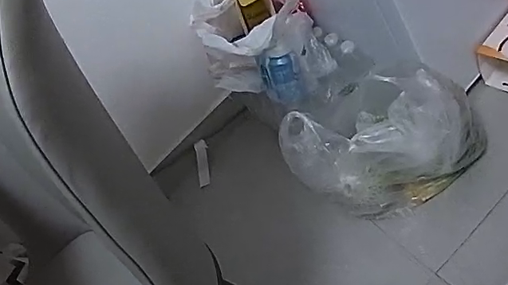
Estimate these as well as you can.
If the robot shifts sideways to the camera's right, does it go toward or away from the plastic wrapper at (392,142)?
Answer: Toward.
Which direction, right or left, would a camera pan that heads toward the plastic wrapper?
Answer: Right.
